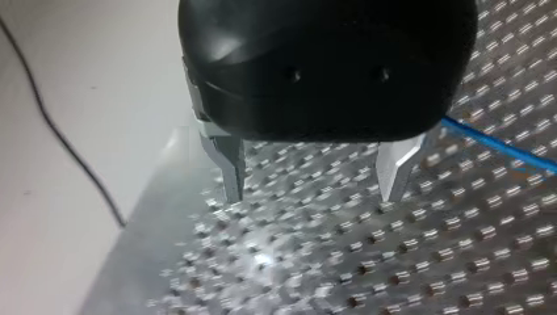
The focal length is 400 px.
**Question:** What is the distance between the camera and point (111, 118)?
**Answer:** The camera is 36.3 centimetres from point (111, 118).

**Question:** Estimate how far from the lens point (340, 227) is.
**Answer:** 26.0 centimetres, roughly.

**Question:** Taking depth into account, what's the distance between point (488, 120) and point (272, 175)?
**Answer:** Just about 15.2 centimetres.

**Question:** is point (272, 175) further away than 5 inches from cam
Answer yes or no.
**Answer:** yes

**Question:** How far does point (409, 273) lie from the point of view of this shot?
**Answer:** Somewhere near 24.1 centimetres.

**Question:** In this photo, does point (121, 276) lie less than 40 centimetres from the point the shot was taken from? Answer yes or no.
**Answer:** yes

